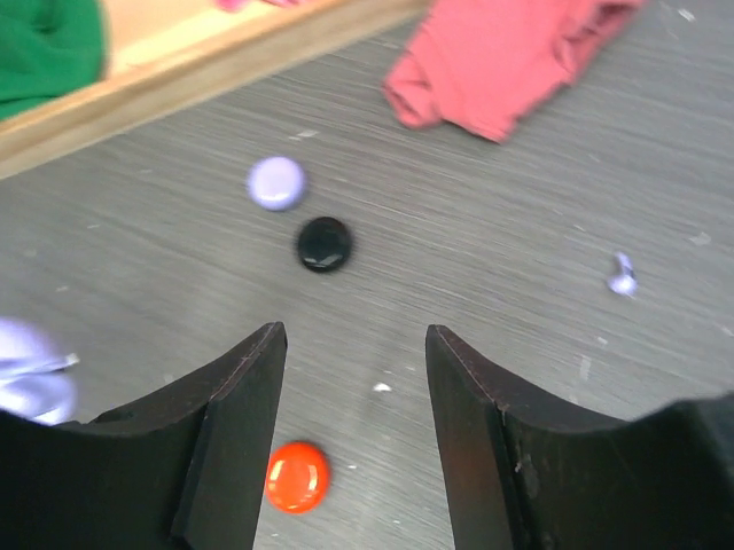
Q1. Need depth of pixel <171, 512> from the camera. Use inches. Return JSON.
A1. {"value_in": 2.5}

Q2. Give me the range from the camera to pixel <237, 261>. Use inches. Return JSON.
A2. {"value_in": 15.7}

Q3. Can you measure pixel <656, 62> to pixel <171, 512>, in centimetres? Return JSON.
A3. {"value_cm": 48.3}

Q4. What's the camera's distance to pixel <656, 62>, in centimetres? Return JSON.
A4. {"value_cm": 38.6}

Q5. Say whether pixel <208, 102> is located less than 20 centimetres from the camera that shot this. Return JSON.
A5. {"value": false}

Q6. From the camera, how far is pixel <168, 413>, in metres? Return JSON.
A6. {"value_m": 0.075}

